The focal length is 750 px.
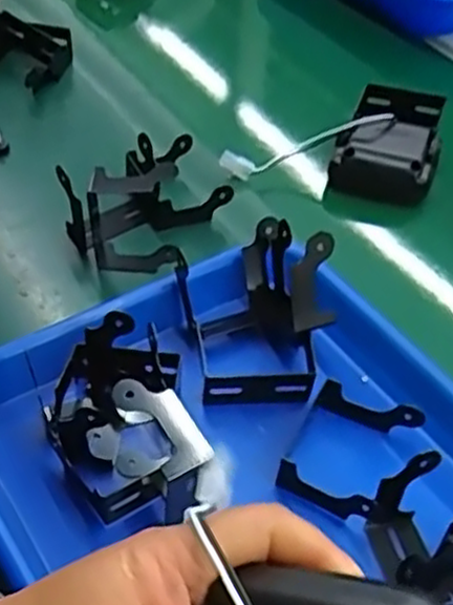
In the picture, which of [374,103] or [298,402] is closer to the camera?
[298,402]

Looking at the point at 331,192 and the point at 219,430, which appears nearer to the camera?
the point at 219,430

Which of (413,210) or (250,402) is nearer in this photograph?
(250,402)

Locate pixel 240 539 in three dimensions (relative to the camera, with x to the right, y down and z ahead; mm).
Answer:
(5, 72, 222)

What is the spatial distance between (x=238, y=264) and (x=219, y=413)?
101 millimetres

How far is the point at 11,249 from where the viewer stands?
505 mm

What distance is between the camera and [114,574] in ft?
0.681

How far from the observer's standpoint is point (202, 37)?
137.9 cm

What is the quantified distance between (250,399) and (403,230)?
0.209 metres

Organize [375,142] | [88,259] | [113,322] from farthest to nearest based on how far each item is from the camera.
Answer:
[375,142] → [88,259] → [113,322]

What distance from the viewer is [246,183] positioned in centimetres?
57.4

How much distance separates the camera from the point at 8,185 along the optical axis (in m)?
0.558

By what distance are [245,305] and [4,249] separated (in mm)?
168

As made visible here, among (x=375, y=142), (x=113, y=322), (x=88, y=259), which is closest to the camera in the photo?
(x=113, y=322)

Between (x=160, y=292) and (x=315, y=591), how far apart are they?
0.264 meters

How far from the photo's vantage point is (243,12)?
1.351 metres

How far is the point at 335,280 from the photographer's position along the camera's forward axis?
42.3 cm

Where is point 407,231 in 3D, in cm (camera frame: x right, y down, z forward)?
(12.6, -4.7, 56.1)

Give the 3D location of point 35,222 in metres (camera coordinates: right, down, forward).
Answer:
(-0.133, -0.055, 0.524)

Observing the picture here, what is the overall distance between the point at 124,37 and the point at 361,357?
1.747 feet

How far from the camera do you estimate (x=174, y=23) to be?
1329mm

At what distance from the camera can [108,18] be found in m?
0.827

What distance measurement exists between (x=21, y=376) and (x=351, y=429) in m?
0.183
